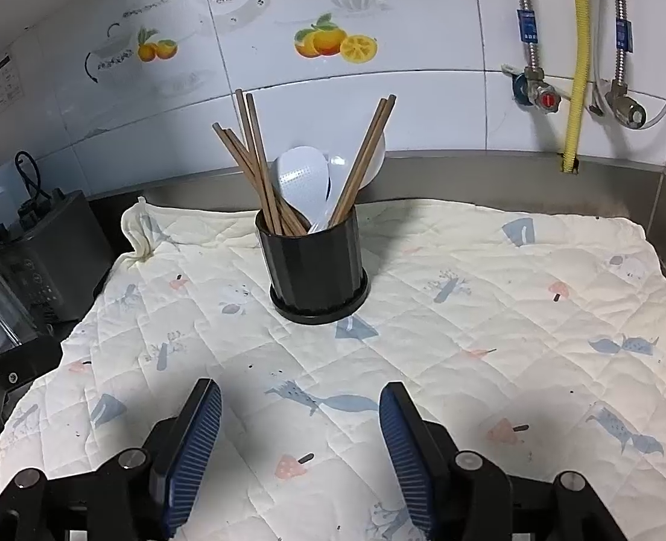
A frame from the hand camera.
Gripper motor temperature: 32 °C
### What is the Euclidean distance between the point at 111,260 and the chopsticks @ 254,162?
34 cm

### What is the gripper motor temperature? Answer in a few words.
32 °C

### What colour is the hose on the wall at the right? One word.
Yellow

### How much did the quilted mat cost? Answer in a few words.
Can't tell from the photo

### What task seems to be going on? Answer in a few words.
Reaching for the utensil holder

